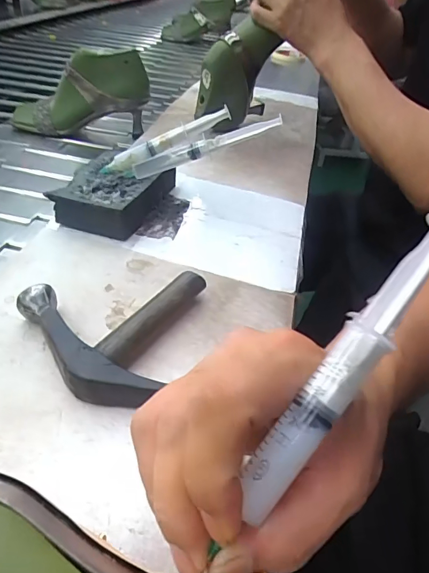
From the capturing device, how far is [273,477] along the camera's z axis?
150 mm

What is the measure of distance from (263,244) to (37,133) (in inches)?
20.31

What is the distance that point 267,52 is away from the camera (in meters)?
0.615

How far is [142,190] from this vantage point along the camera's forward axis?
0.421 m

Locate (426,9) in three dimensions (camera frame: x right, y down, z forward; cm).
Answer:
(34.5, -45.0, 69.4)

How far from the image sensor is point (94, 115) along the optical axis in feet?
2.355

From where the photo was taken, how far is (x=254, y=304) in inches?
14.15

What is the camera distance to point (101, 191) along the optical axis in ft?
1.386

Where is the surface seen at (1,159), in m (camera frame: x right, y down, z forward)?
(-0.332, -0.198, 0.665)

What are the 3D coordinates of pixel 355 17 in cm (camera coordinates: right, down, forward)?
(22.6, -43.0, 68.4)

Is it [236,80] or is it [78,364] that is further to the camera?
[236,80]

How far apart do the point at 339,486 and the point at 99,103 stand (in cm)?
70.4

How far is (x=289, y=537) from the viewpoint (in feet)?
0.504

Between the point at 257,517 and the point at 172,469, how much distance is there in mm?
34

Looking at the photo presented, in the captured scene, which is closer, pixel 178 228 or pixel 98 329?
pixel 98 329

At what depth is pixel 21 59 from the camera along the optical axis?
1.201 meters

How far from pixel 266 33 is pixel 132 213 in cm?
36.0

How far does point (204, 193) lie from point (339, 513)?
1.288 feet

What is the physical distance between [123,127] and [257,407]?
0.748 metres

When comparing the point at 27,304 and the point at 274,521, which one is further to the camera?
the point at 27,304

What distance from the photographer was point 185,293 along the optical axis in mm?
332

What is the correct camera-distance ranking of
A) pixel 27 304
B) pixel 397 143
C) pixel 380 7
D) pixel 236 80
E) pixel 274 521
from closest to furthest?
1. pixel 274 521
2. pixel 27 304
3. pixel 397 143
4. pixel 236 80
5. pixel 380 7

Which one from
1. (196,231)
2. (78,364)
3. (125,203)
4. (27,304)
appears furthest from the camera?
(196,231)
